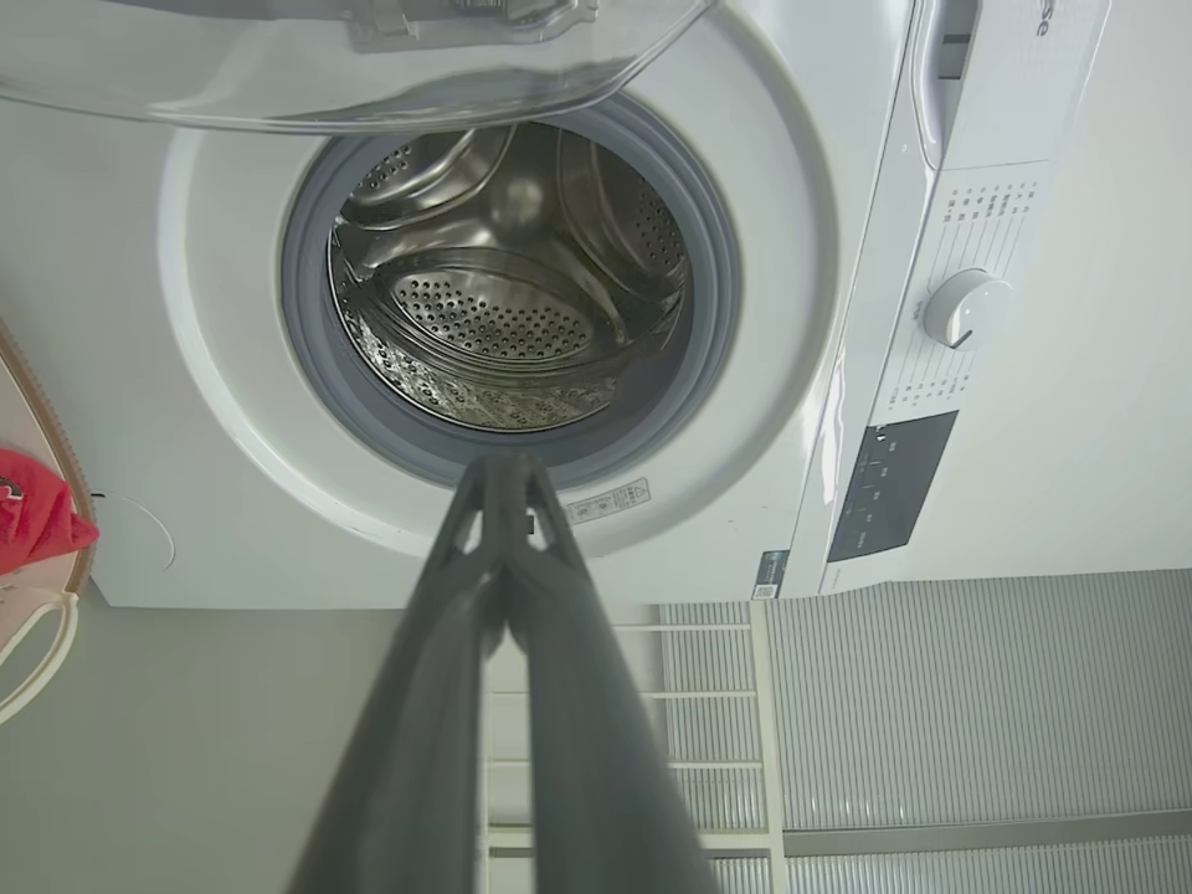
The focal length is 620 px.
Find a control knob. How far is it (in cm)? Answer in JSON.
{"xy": [962, 308], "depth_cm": 43.3}
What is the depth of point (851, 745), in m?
1.525
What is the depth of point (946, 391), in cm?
49.4
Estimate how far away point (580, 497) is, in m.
0.564
